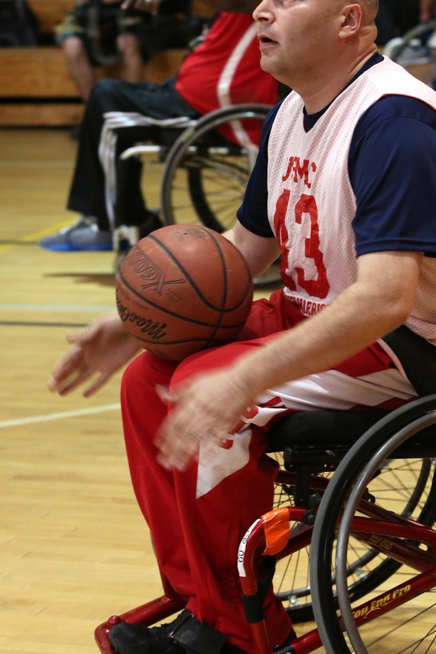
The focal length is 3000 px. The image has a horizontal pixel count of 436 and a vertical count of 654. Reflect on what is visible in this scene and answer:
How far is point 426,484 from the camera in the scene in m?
5.01

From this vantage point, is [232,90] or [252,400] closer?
[252,400]

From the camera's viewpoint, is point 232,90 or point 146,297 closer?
point 146,297

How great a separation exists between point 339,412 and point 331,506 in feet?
0.98

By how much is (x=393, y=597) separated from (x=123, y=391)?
1.66 ft

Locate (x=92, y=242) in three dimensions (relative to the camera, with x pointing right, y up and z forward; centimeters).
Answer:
(-47, 32, 1115)

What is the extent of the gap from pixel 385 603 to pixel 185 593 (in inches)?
14.0

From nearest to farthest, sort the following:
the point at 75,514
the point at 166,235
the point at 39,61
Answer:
1. the point at 166,235
2. the point at 75,514
3. the point at 39,61

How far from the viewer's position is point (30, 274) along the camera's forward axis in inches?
412

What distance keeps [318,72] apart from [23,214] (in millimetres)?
8476

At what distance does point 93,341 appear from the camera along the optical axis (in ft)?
15.0

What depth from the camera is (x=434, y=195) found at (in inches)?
153

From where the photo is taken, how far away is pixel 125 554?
5.55 meters

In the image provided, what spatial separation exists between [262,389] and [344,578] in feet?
0.85

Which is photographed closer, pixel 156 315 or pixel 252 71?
pixel 156 315

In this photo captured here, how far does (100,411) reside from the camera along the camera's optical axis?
7442mm

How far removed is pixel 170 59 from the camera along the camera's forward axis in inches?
656

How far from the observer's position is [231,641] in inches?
165

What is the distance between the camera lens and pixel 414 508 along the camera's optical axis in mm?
5039

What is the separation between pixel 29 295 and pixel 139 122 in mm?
683

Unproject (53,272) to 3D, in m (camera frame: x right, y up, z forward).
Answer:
(-0.58, 0.19, 10.52)

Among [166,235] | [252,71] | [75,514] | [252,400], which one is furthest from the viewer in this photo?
[252,71]

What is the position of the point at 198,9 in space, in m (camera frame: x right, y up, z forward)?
(-0.12, 1.87, 17.65)
